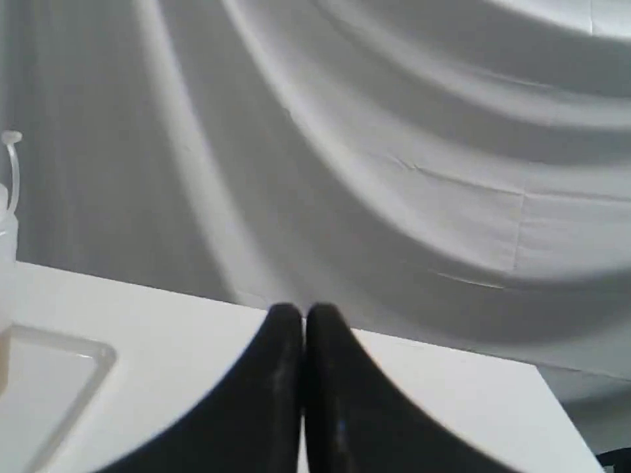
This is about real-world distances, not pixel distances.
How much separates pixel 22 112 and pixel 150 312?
38.3cm

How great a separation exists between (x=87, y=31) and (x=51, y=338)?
1.426 ft

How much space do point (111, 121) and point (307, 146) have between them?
0.280 meters

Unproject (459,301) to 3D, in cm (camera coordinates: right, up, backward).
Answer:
(23.4, -10.6, -96.6)

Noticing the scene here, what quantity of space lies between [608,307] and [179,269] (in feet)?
2.291

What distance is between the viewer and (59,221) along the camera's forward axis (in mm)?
864

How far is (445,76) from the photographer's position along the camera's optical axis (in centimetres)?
81.6

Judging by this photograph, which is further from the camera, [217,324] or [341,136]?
[341,136]

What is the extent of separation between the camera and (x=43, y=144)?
0.828 m

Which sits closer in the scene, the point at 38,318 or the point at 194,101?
the point at 38,318

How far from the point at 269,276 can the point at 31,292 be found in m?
0.374

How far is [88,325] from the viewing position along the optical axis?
595mm

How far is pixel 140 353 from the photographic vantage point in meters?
0.576

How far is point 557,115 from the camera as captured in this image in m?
0.851

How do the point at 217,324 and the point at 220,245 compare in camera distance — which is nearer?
the point at 217,324

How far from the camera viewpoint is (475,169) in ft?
2.867

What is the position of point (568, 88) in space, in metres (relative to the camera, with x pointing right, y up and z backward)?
(0.355, 0.208, -0.836)

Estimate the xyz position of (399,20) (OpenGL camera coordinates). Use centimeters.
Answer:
(11.3, 28.9, -78.4)

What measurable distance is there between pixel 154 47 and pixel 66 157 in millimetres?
207

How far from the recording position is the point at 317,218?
886 millimetres

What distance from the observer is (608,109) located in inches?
33.62
